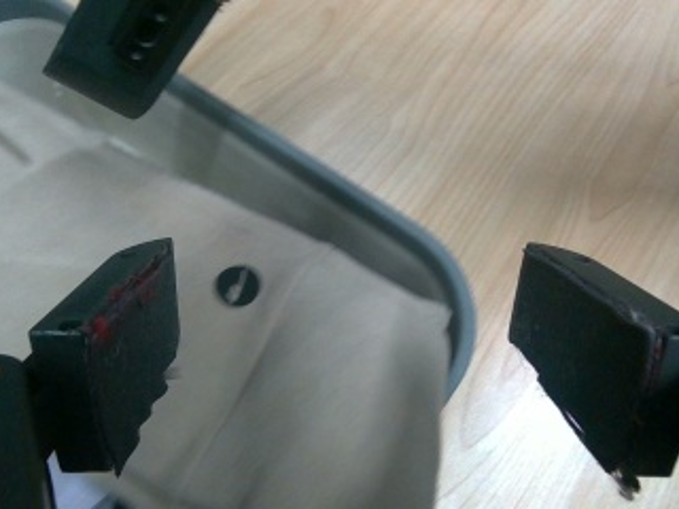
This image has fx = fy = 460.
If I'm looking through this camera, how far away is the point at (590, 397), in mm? 80mm.
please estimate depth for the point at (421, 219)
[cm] 26.4cm.
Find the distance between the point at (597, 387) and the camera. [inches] 3.1in.
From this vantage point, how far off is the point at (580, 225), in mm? 267mm.
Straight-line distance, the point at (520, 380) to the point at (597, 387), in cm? 16.0cm.
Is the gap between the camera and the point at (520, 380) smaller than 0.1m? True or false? False.
